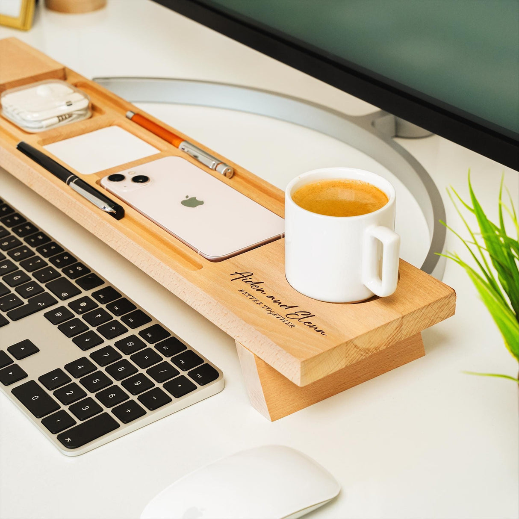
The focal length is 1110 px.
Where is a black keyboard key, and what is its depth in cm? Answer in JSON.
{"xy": [87, 431], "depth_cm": 74.5}
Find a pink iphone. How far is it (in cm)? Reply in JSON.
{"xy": [196, 206], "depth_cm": 87.3}
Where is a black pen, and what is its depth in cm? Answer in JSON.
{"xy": [72, 181], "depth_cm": 89.2}
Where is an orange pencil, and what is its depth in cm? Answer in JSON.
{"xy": [182, 144], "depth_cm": 95.6}
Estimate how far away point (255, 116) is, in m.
1.159
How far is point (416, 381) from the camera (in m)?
0.793
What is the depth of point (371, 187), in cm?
76.6
